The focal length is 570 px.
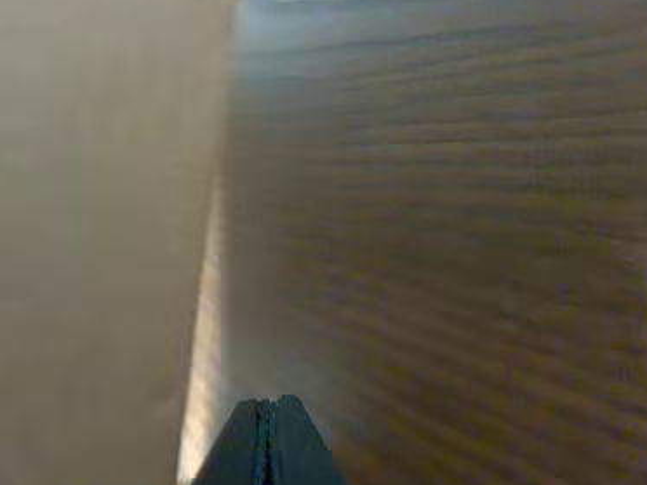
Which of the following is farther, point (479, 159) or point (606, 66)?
point (479, 159)

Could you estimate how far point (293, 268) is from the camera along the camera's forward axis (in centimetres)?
20.8

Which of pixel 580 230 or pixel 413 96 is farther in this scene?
pixel 413 96

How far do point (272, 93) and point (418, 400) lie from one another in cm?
12.6

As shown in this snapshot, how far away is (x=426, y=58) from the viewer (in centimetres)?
15.8

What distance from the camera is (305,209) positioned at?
0.20m

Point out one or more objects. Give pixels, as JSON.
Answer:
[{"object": "cardboard", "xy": [18, 235]}]

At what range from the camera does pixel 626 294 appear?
0.385 ft

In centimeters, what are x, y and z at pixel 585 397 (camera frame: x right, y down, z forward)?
(5.5, 3.2, 12.4)

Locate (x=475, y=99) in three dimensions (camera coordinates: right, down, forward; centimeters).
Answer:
(3.8, -3.6, 14.5)

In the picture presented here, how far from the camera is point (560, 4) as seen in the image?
128mm

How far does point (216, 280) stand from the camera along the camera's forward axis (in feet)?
0.84

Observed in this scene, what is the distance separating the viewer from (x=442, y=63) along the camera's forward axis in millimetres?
154

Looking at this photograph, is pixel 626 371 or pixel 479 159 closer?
pixel 626 371

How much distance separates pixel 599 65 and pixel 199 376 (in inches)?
8.39

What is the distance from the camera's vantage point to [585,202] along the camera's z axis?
0.12m

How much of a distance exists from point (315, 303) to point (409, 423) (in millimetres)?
53

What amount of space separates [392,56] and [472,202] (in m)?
0.05
